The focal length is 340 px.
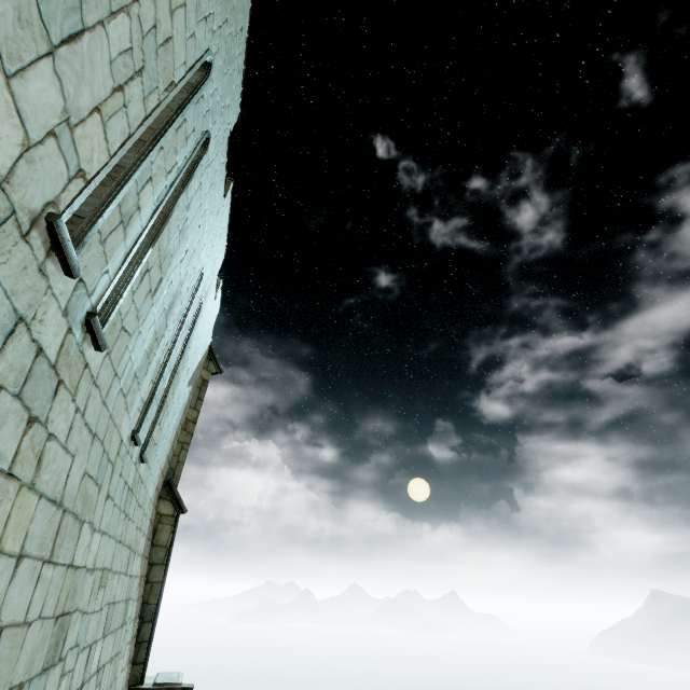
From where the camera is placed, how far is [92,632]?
3998 mm

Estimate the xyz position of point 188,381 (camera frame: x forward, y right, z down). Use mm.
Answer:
(8891, -4042, 931)

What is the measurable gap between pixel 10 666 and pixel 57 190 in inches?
119

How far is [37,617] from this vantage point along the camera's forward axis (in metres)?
2.50

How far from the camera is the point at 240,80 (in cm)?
624

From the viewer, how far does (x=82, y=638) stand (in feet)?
12.0

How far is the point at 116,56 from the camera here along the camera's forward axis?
7.75 ft

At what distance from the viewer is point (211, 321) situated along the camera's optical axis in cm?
1054

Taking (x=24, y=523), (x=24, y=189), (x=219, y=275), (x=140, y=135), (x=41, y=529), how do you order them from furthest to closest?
(x=219, y=275), (x=140, y=135), (x=41, y=529), (x=24, y=523), (x=24, y=189)

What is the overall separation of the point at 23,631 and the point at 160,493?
7.20m

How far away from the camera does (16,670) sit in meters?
2.29

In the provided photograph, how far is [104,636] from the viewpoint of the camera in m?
4.61

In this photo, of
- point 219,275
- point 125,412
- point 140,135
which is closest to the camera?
point 140,135

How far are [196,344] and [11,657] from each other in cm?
705

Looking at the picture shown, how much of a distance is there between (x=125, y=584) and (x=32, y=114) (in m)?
6.79

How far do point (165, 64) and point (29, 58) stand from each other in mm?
1832

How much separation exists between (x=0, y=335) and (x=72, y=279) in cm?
88

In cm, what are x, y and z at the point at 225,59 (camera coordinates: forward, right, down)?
(497, -172, -411)

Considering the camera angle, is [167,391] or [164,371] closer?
[164,371]

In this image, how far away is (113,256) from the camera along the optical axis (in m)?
3.02

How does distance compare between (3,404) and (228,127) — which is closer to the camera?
(3,404)

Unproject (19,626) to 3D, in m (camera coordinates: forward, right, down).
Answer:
(2.26, -2.13, 1.85)

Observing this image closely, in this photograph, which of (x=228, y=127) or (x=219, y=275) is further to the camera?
(x=219, y=275)
